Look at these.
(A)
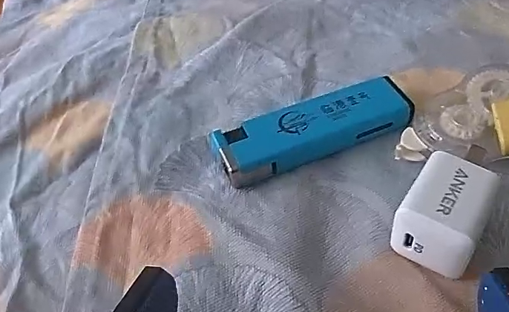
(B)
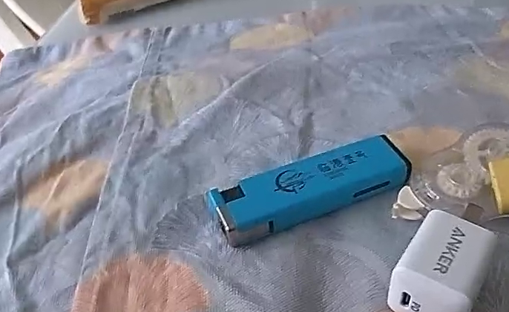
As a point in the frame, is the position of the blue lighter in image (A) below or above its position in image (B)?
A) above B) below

A

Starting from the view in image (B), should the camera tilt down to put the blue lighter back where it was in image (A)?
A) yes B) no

A

